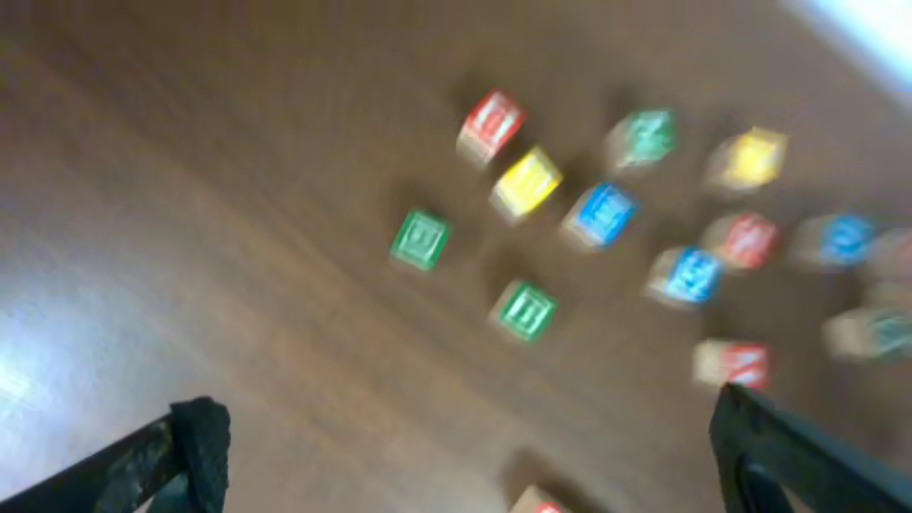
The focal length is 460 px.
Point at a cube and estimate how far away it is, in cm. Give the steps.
Position in the image: (495, 120)
Endpoints: (471, 112), (505, 143)
Size in the image = √((505 - 471)² + (143 - 112)²) = 46 px
Physical size ≈ 3.1 cm
Depth = focal length × physical size / size in the image = 460 × 3.1 / 46 = 31.0 cm
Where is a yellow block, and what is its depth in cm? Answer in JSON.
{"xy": [758, 148], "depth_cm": 33.9}
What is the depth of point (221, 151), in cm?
32.7
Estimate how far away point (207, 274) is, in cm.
32.3
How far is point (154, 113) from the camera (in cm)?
32.3
